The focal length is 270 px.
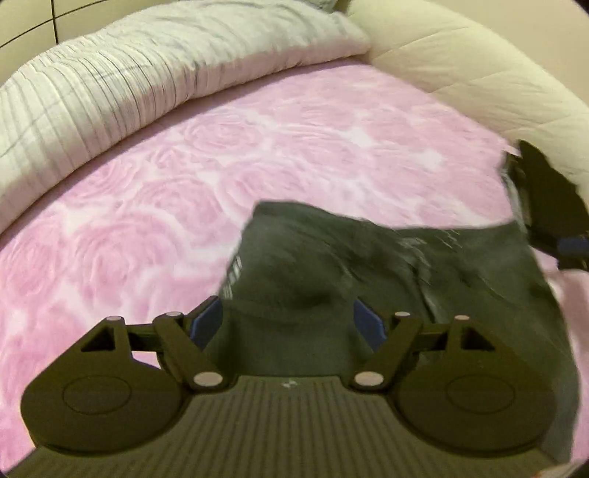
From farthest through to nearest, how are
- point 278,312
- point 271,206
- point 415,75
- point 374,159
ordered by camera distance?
point 415,75 > point 374,159 > point 271,206 > point 278,312

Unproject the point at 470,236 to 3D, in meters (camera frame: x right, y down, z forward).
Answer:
(0.224, -0.001, 0.285)

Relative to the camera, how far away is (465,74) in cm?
50.0

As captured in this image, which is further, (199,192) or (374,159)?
(374,159)

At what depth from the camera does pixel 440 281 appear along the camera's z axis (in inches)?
9.39

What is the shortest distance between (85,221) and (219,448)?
1.006ft

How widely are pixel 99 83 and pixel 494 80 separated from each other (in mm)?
822

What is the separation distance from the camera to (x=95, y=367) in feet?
0.180

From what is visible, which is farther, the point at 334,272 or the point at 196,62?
the point at 196,62

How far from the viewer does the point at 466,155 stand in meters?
0.425

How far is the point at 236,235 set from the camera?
0.259 meters

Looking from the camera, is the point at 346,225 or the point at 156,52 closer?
the point at 346,225

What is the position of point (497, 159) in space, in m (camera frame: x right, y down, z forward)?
(0.438, -0.165, 0.437)

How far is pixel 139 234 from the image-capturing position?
245mm

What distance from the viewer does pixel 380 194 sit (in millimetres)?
320

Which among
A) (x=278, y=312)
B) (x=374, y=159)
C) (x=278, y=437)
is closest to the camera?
(x=278, y=437)

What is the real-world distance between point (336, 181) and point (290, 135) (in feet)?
0.349

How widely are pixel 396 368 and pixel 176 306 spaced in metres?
0.193

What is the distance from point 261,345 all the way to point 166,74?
35.9 centimetres

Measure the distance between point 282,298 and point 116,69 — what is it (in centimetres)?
35.6

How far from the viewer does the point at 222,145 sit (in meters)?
0.340

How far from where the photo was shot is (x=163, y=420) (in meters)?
0.044

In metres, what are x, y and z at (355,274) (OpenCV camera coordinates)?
(0.048, 0.029, 0.202)
